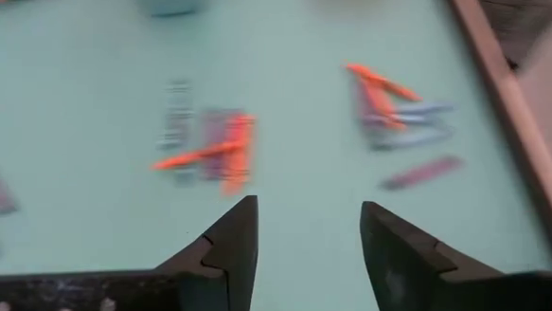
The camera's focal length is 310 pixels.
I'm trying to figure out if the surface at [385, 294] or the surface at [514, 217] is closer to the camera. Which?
surface at [385, 294]
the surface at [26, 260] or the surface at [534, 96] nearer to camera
surface at [26, 260]
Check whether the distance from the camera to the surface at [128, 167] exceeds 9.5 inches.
yes
